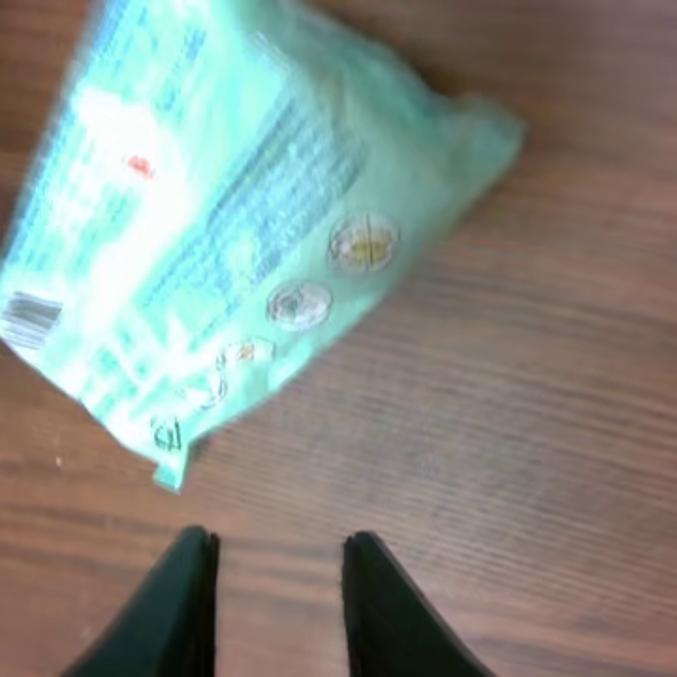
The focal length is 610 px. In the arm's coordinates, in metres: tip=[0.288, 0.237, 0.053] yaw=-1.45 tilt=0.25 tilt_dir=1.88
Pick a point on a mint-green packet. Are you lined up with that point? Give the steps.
Mint-green packet: at (256, 172)
Spot straight below the gripper: (361, 362)
Gap right in the picture ≈ -0.017 m
Gap up in the picture ≈ 0.050 m
Picture right, in the arm's axes = (cos(yaw), sin(yaw)) = (cos(-1.45), sin(-1.45)) = (0.121, -0.993)
Picture up, in the arm's axes = (-sin(yaw), cos(yaw)) = (0.993, 0.121)
Move = gap right × picture right + gap up × picture up = -0.017 × (0.121, -0.993) + 0.050 × (0.993, 0.121) = (0.048, 0.023) m
Target = tip + move = (0.288, 0.237) + (0.048, 0.023) = (0.336, 0.260) m
Distance to move = √(0.048² + 0.023²) = 0.053 m
Lined up (within 0.02 m)? 0.053 ≥ 0.02, so no
